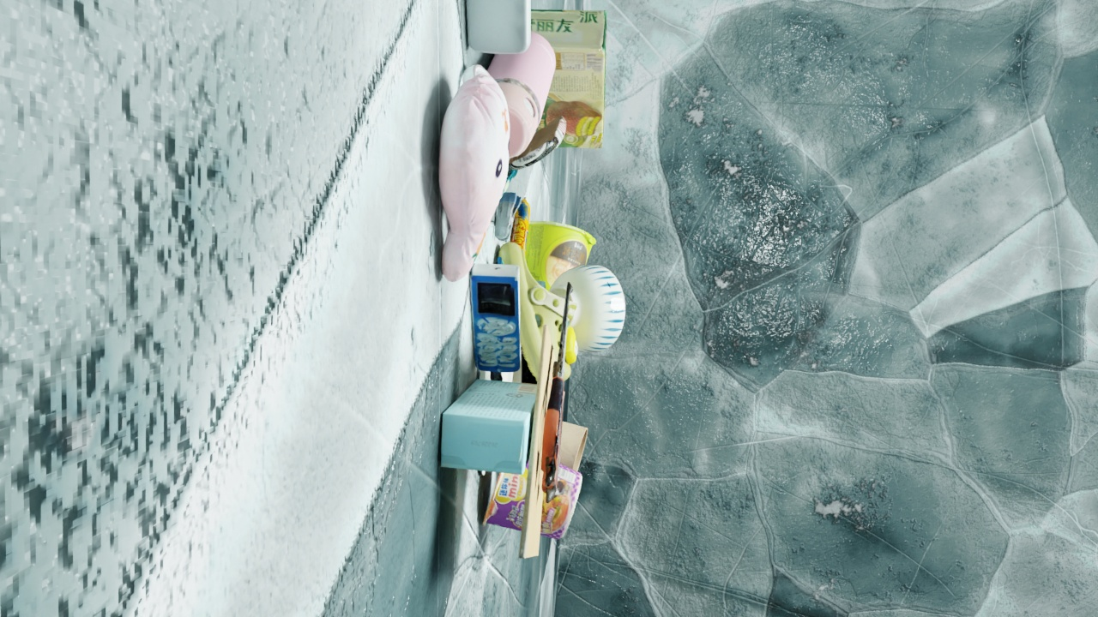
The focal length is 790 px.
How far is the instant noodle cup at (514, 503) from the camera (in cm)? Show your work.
Opposite edges: (488, 502), (577, 502)
Real size across the view: about 10.8 cm
Size in pixels = 577 - 488 = 89 px
Depth = focal length * real size / size in pixels = 790 * 10.8 / 89 = 95.9 cm
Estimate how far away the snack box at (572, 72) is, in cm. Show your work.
Opposite edges: (567, 9), (567, 147)
Real size across the view: about 18.3 cm
Size in pixels = 147 - 9 = 138 px
Depth = focal length * real size / size in pixels = 790 * 18.3 / 138 = 104.8 cm
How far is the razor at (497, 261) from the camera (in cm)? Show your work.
Opposite edges: (497, 249), (497, 380)
Real size across the view: about 14.5 cm
Size in pixels = 380 - 249 = 131 px
Depth = focal length * real size / size in pixels = 790 * 14.5 / 131 = 87.4 cm
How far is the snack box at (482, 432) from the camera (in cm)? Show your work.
Opposite edges: (441, 425), (531, 425)
Real size across the view: about 8.7 cm
Size in pixels = 531 - 441 = 90 px
Depth = focal length * real size / size in pixels = 790 * 8.7 / 90 = 76.4 cm
